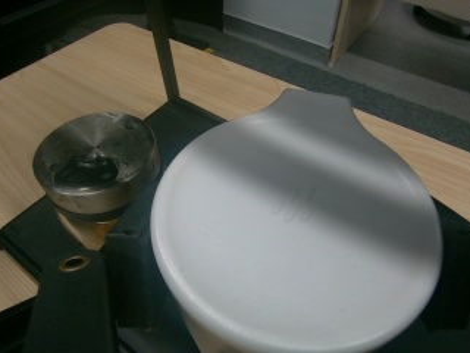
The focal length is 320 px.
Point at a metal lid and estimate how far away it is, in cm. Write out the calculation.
Location: (96, 161)
Endpoints: (54, 203), (137, 120)
Span in pixels = sqrt((137 - 54)**2 + (203 - 120)**2) = 117 px
Physical span ~ 5.4 cm
Distance from the camera = focal length * physical span / span in pixels = 320 * 5.4 / 117 = 14.8 cm
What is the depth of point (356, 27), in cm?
167.2
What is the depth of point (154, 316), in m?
0.07
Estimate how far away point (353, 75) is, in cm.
154.6
